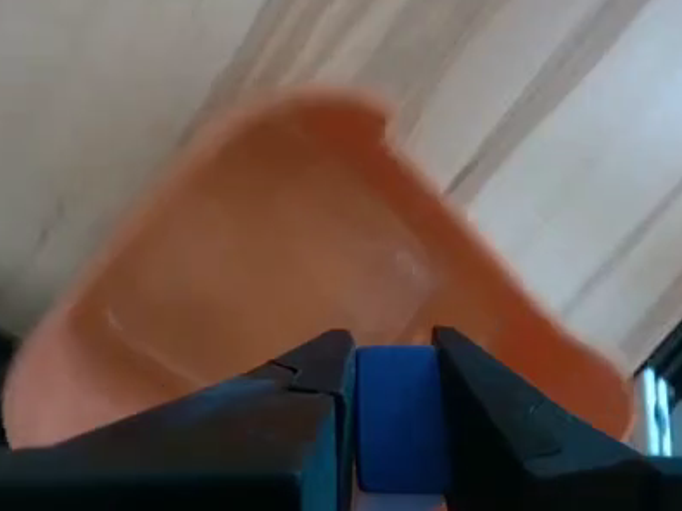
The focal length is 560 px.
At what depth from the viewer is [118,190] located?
148mm

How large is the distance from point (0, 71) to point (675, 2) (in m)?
0.201

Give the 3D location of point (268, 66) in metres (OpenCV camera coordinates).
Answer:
(-0.019, -0.050, 0.149)

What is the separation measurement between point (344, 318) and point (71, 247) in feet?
0.275

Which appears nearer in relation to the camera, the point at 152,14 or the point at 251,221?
the point at 152,14

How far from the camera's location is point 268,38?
0.146 m

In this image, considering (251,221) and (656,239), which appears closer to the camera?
(251,221)

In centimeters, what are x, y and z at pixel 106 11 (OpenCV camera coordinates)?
(-5.6, -5.8, 13.2)

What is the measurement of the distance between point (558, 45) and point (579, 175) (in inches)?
1.83

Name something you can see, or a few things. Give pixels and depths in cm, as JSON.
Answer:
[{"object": "dark blue block", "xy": [397, 420], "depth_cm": 8.1}]

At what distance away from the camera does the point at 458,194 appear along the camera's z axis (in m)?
0.185

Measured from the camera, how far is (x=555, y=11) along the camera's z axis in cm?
17.0

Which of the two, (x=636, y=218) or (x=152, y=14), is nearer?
(x=152, y=14)

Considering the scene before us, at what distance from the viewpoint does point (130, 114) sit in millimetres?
142

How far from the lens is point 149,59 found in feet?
0.454

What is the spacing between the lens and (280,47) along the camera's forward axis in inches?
5.83

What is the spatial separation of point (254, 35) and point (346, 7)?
0.026 metres

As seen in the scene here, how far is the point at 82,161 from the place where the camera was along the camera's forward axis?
142 millimetres
